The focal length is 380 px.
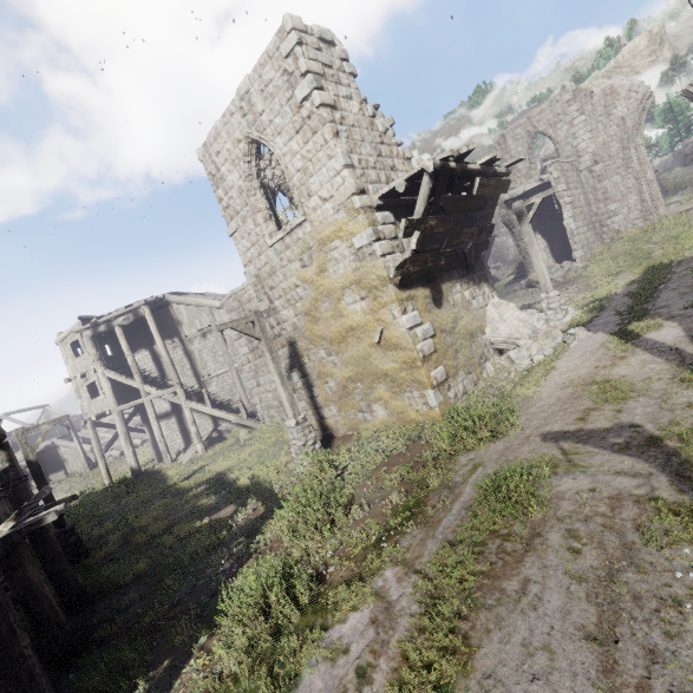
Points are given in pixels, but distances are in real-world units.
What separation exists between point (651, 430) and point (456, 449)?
3.28 metres

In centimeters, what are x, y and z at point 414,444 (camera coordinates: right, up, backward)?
(175, -249, -961)

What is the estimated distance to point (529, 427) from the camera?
760cm

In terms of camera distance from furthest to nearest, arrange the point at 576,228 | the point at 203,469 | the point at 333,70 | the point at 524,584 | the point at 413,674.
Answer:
the point at 576,228
the point at 203,469
the point at 333,70
the point at 524,584
the point at 413,674

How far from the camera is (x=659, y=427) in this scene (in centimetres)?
585

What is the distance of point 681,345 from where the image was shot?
802 cm

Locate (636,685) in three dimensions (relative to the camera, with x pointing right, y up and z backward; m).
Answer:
(2.28, -2.66, -2.95)

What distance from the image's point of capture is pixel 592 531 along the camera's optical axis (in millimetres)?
4562

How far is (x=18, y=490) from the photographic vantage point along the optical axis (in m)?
9.20

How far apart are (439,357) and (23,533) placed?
954cm

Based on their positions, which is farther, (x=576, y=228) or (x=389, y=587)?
(x=576, y=228)

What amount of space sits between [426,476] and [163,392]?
19.9 meters

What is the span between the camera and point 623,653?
10.5 ft

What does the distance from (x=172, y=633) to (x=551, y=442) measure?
7.52 meters

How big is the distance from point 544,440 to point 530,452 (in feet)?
1.39

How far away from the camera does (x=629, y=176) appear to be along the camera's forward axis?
965 inches

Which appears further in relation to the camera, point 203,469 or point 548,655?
point 203,469

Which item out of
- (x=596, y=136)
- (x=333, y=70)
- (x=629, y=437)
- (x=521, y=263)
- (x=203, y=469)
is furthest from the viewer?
(x=521, y=263)

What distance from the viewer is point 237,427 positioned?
2476cm

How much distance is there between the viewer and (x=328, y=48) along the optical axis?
1055cm

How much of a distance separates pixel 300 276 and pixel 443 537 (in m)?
8.83

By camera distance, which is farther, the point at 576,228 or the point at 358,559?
the point at 576,228

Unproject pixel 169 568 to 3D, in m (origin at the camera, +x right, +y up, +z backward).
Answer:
(-4.25, -5.33, -9.18)
